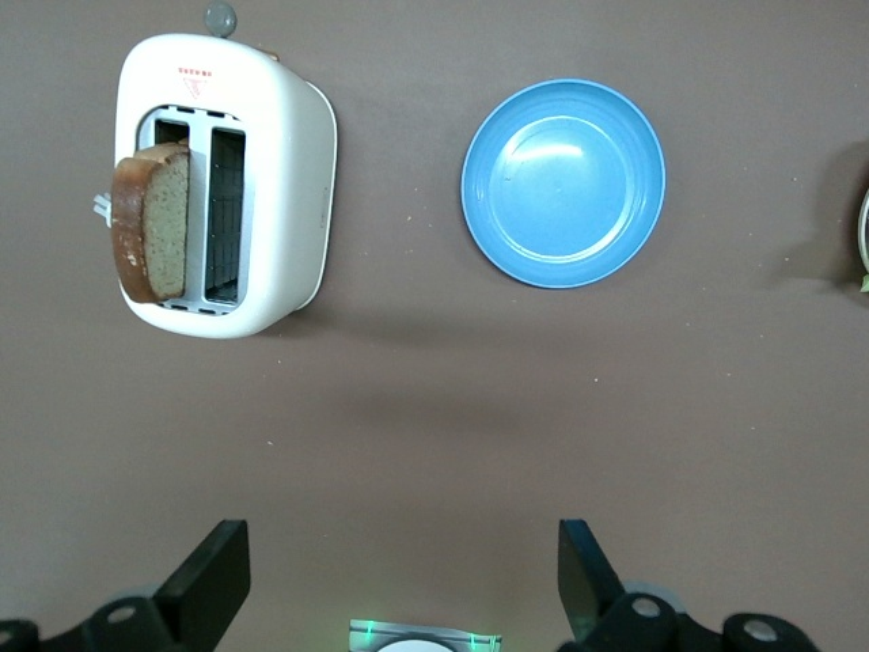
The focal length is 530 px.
### What is the 3D position of the toaster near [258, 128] relative to the camera, given as x, y, z in inches with axes x right, y down, z forward?
(-5.1, -5.8, 14.8)

